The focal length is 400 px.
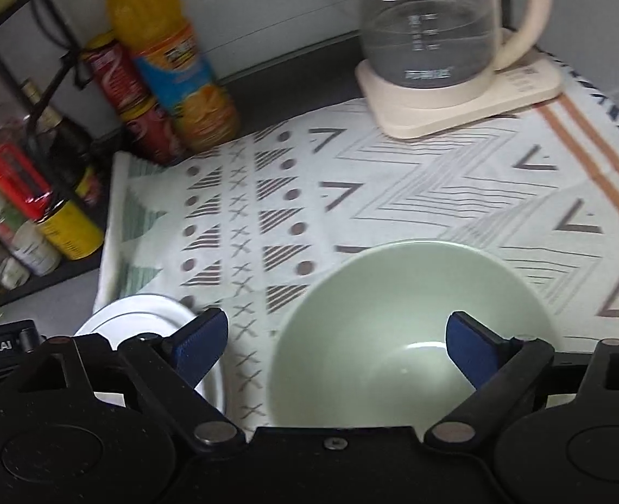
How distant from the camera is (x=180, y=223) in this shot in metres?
0.433

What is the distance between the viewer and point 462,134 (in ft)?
1.226

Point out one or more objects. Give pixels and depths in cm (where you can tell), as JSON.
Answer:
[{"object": "glass kettle", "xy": [426, 28]}, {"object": "pale green bowl", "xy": [410, 332], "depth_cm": 24.3}, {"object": "orange juice bottle", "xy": [166, 55], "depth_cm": 37.3}, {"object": "white plates", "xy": [144, 316], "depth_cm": 33.0}]

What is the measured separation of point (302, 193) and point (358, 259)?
7.63 inches

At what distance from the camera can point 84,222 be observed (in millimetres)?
395

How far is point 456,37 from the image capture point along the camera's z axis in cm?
30.5

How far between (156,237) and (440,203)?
0.302m

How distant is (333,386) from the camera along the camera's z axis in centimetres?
23.1

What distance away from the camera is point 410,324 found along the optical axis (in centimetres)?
24.1

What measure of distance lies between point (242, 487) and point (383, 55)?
38.2 centimetres

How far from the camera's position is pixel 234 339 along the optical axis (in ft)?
1.088

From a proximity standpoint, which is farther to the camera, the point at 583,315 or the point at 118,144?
the point at 118,144

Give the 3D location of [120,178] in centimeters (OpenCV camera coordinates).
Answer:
(-21.9, -8.1, 42.6)

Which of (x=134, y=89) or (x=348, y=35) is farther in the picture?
(x=348, y=35)

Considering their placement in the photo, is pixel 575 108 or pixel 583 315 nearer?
pixel 583 315

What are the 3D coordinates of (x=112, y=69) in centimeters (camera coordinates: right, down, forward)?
(-23.4, -20.6, 39.8)

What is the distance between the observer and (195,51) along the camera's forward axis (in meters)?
0.392

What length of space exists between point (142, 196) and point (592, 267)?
46.9 centimetres
